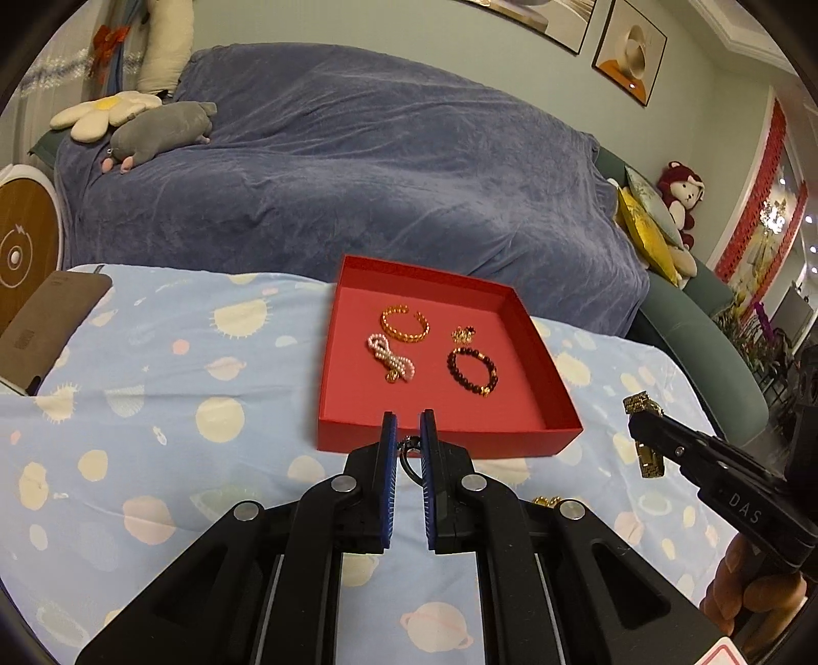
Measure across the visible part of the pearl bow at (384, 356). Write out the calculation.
Physical span: about 6.4 cm
Edge pixels: (367, 339), (409, 381)
Span in pixels = sqrt((409 - 367)^2 + (381 - 339)^2) = 59 px
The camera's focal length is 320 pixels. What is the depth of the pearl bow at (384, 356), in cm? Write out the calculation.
Depth = focal length * physical span / span in pixels = 320 * 6.4 / 59 = 34.7 cm
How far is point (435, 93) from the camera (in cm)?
97.7
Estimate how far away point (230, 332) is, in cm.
29.5
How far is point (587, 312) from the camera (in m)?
0.99
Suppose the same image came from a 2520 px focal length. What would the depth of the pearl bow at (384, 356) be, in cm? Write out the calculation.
Depth = focal length * physical span / span in pixels = 2520 * 6.4 / 59 = 273.4 cm
